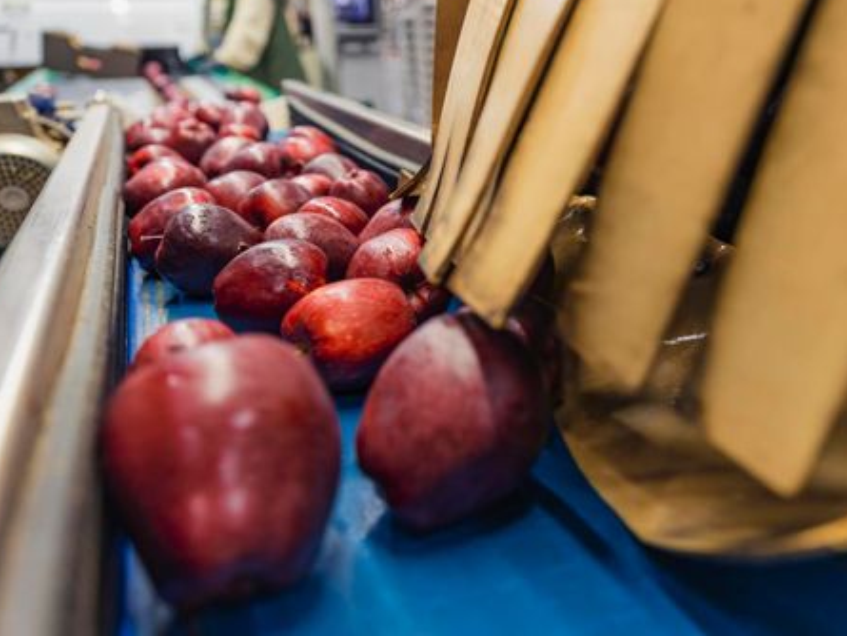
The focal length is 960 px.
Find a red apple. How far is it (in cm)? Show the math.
Location: (223, 467)
Edges: (212, 602), (233, 339)
Size in pixels = √((233 - 212)² + (602 - 339)²) = 264 px
Physical size ≈ 8.0 cm
Distance from the camera = focal length × physical size / size in pixels = 960 × 8.0 / 264 = 29.1 cm
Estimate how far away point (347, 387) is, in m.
0.43
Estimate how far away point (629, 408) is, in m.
0.37
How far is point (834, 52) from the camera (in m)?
0.27
